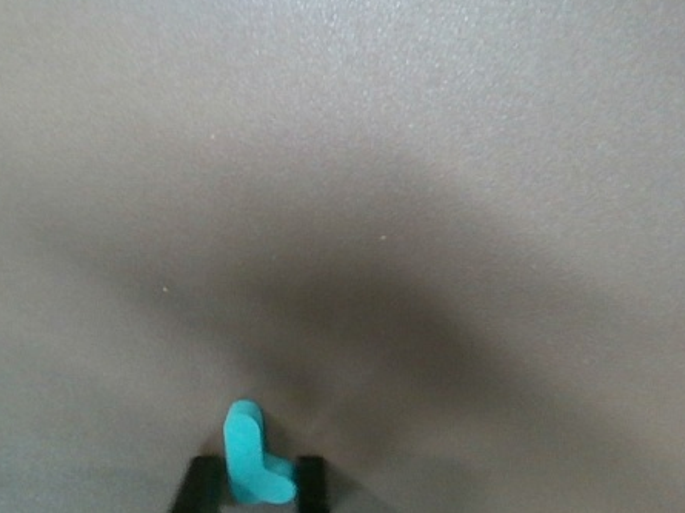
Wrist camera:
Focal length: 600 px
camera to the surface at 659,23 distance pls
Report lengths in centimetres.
The depth is 12.9 cm.

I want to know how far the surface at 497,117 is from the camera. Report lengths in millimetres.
Roughly 132 mm from the viewpoint.

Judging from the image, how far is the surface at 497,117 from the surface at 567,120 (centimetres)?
Looks like 1.5 cm.

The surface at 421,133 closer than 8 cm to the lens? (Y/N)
N

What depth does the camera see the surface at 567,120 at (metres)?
0.133 m or so.

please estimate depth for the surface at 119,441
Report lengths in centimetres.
Looks like 14.9 cm.

